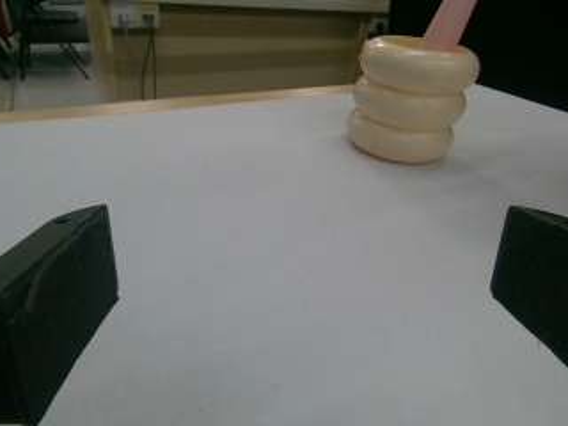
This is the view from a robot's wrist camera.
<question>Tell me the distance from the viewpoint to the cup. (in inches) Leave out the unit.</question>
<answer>13.0</answer>
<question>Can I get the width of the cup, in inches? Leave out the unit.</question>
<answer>3.8</answer>
